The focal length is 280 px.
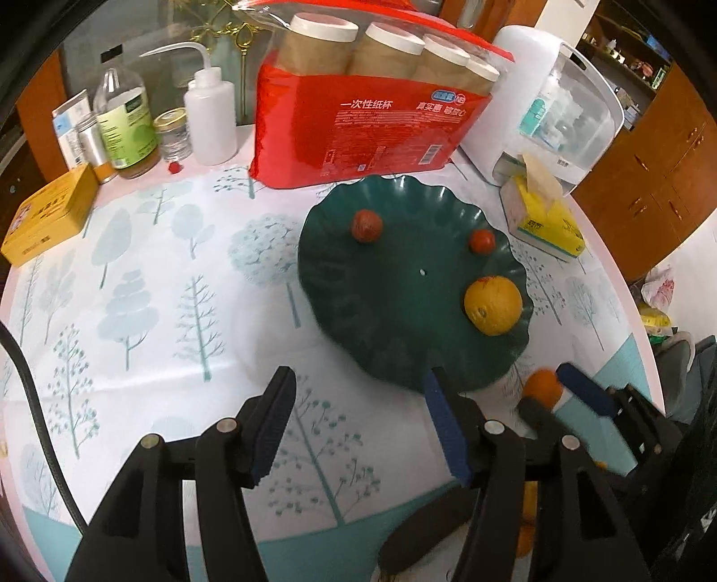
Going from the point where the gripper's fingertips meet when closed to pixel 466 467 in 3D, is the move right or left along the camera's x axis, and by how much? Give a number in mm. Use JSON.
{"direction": "right", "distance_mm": 31}

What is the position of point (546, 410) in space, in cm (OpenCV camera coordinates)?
(10.7, 6.0, 12.0)

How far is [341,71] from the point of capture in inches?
6.50

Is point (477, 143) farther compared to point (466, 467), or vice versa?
point (477, 143)

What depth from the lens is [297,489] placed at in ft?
0.53

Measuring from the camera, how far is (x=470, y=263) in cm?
28.2

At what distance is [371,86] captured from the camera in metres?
0.18

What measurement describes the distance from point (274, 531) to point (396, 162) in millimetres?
393

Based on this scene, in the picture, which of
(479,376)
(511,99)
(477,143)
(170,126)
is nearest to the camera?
(479,376)

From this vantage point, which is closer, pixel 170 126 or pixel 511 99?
pixel 170 126

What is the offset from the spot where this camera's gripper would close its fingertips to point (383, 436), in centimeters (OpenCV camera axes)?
(2.1, 6.6, 6.2)

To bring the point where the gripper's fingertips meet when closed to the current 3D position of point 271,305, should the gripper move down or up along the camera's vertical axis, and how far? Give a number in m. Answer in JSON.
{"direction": "up", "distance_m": 0.033}

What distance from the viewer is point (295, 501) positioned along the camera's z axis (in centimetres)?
15.7

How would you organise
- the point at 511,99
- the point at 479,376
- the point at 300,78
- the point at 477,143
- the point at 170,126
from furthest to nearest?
the point at 477,143 → the point at 511,99 → the point at 170,126 → the point at 479,376 → the point at 300,78

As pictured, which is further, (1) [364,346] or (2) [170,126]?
(2) [170,126]

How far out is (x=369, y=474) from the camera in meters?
0.18

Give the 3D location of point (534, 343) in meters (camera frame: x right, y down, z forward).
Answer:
(0.200, 0.044, 0.262)

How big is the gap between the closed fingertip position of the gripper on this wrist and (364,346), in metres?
0.07

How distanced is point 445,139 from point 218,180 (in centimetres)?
28.4

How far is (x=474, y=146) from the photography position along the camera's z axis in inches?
14.26

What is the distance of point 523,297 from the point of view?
0.26m

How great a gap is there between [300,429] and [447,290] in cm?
18.1

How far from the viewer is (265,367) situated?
198 millimetres

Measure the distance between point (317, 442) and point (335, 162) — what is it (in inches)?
10.42

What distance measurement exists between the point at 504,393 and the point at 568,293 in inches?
8.39

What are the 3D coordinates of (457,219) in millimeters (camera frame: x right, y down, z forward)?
(118, -100, 300)

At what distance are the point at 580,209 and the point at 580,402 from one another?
49.5 cm
